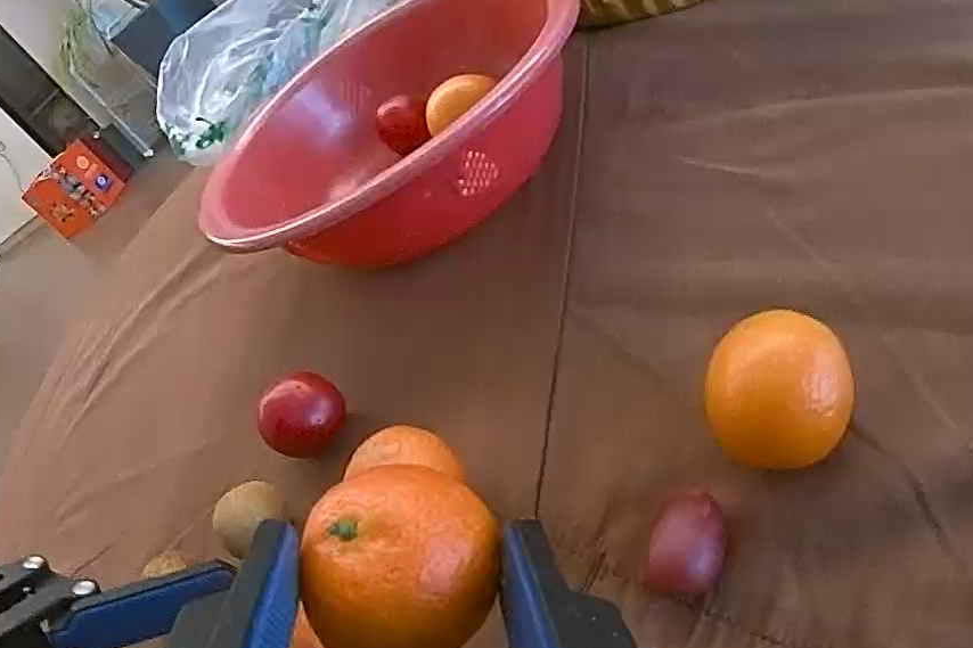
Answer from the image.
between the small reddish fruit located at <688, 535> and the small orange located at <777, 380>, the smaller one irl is the small reddish fruit.
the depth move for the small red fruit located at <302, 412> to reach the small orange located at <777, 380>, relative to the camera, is closer
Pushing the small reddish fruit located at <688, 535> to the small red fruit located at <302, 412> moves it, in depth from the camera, farther
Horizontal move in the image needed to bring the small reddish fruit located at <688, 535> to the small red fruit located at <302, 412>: left.
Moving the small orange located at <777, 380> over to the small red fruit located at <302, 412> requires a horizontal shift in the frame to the left.
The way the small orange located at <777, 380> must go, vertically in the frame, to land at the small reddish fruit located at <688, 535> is down.
